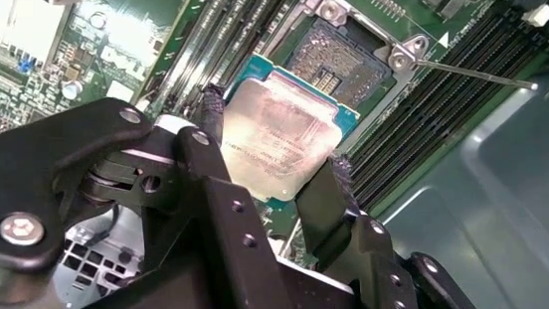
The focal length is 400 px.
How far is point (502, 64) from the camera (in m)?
0.206
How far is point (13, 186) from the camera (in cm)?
6.7
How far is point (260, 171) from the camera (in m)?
0.150
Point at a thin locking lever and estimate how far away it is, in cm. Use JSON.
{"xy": [475, 75], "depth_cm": 21.1}
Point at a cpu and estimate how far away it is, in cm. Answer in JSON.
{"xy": [283, 136], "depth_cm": 14.1}
